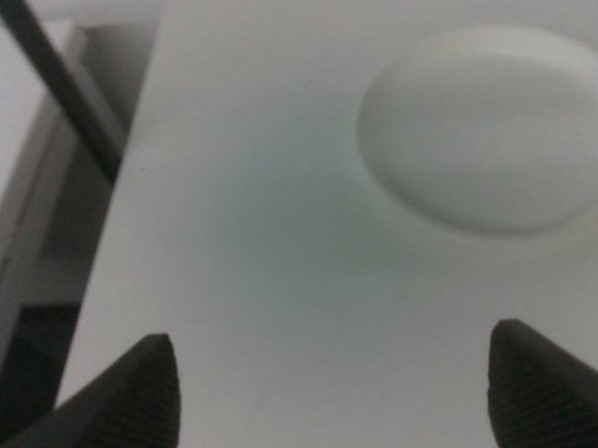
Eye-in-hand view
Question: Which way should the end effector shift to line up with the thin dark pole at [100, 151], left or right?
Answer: left

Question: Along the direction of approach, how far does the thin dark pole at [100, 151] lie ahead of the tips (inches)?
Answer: 11.4

